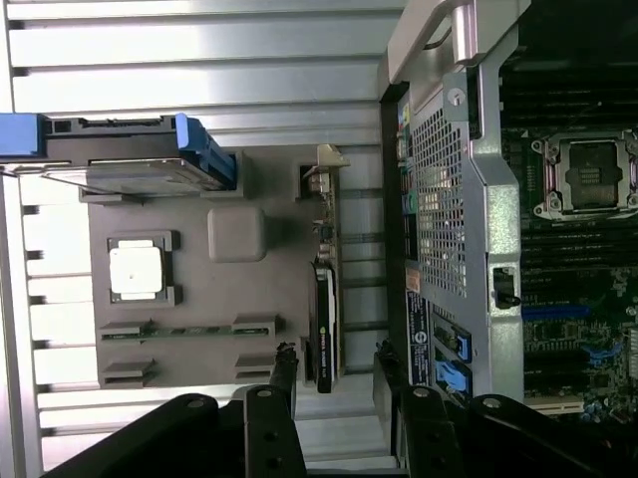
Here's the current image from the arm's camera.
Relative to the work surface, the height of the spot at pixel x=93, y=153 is 6 in.
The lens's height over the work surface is 14 in.
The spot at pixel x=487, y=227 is 7 in above the work surface.
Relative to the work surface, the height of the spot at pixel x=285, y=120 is 0 in.
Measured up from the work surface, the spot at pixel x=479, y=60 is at 6 in.
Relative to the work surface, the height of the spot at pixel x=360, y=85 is 0 in.
